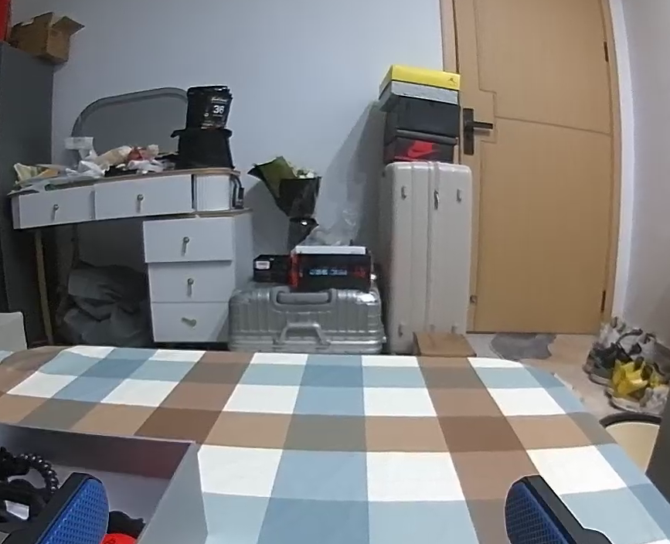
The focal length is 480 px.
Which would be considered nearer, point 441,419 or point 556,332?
point 441,419

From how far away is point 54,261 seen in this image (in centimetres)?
191.8

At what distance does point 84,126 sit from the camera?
1.954 m

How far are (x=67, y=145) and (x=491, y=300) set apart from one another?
1998 millimetres

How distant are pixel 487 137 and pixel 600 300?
0.989 m

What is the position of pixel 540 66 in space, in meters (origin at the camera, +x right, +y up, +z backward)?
(0.978, 1.008, -1.985)

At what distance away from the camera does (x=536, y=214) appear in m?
2.098

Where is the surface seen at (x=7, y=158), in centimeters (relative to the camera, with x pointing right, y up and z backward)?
(-138.5, 54.6, -165.9)

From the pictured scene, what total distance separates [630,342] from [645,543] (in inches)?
70.53

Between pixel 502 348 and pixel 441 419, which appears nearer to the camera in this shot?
pixel 441 419

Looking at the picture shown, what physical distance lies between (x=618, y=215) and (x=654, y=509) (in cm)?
222.8

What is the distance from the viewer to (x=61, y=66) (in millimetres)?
1975

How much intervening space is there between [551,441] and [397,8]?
210.7cm

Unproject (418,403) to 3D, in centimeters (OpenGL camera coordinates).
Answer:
(7.8, -12.1, -42.5)

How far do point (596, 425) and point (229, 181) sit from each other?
155.3 centimetres

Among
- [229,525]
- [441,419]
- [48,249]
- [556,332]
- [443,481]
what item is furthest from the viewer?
[556,332]

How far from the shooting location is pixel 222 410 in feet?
1.334

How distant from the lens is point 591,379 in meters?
1.548

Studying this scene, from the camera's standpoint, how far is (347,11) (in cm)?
195.4

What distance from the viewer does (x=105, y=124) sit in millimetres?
1954

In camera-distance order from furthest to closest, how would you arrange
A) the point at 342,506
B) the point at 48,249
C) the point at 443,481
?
the point at 48,249 → the point at 443,481 → the point at 342,506

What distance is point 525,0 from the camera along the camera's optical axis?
1932 millimetres
